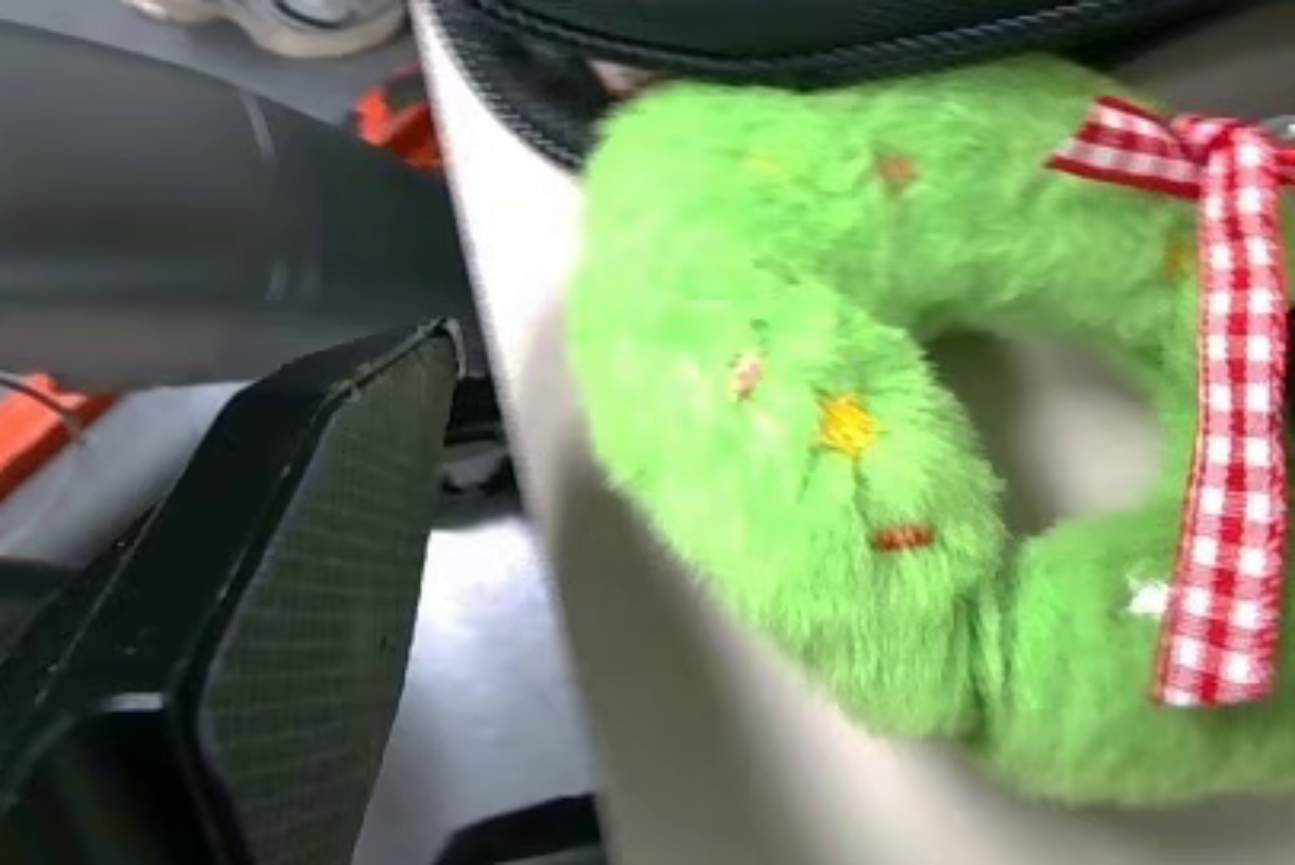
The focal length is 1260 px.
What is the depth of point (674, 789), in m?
0.109
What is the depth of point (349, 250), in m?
0.427
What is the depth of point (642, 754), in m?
0.110
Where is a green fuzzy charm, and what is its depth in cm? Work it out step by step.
Pixel: (783, 240)
Endpoints: (791, 93), (1103, 799)
Apparent size = √((1103 - 791)² + (799 - 93)²) = 772 px
Real size ≈ 6.2 cm
Depth = focal length × real size / apparent size = 1260 × 6.2 / 772 = 10.1 cm
